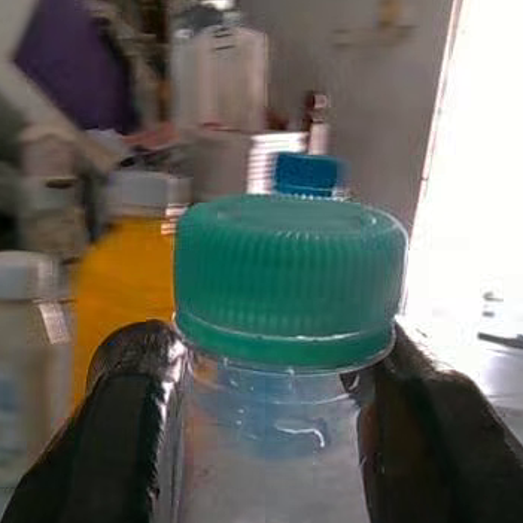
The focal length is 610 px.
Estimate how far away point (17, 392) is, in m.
0.361
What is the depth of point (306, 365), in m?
0.077
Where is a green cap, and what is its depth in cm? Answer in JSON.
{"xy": [288, 280], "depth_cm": 7.3}
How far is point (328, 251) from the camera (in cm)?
7.2
